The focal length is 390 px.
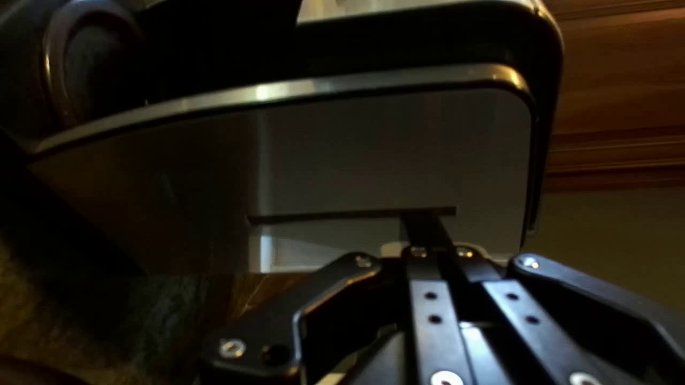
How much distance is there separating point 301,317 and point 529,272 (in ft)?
0.223

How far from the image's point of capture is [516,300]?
9.5 cm

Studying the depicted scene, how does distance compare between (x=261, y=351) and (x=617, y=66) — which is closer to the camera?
(x=261, y=351)

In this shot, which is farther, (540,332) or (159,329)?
(159,329)

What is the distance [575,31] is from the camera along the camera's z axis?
0.906m

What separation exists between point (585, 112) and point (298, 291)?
3.482 feet

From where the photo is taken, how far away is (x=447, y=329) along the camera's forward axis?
0.279ft

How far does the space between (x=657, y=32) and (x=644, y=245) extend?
19.02 inches

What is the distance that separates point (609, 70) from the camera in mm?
919

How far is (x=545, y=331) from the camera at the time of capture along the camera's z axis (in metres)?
0.085

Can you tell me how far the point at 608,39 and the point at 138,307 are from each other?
3.496 ft

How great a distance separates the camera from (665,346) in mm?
89

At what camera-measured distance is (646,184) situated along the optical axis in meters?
1.011

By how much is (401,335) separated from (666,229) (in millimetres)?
1111

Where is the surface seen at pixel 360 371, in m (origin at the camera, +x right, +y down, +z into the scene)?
(0.003, 0.037, 0.082)

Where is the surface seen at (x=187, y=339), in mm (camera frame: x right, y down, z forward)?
(-194, 179, 482)

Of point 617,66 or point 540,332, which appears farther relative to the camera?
point 617,66

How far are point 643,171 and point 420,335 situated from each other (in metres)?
1.182

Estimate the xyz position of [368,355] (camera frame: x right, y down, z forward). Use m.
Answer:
(0.005, 0.036, 0.087)

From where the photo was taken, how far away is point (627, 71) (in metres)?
0.915

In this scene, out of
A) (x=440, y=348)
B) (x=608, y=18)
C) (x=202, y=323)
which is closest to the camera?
(x=440, y=348)

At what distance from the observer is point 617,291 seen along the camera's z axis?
107mm

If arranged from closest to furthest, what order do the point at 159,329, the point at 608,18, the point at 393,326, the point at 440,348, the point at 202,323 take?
the point at 440,348
the point at 393,326
the point at 159,329
the point at 202,323
the point at 608,18
